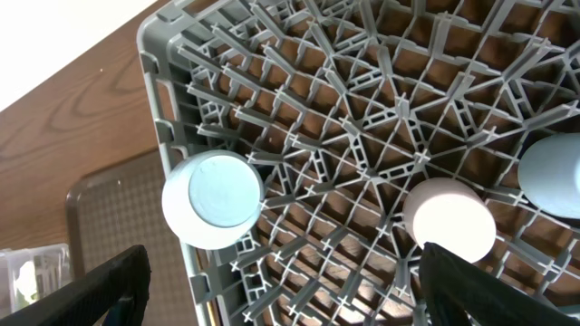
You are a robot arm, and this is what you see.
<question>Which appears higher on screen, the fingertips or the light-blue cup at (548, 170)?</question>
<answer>the light-blue cup at (548, 170)</answer>
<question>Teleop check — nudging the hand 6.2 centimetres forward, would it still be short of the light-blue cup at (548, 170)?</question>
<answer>yes</answer>
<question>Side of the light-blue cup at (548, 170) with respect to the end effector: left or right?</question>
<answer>right</answer>
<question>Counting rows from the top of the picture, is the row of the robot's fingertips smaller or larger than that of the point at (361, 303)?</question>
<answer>smaller</answer>
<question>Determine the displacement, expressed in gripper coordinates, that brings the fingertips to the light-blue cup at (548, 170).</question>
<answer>right 20.6 centimetres; down 3.1 centimetres; forward 13.6 centimetres</answer>
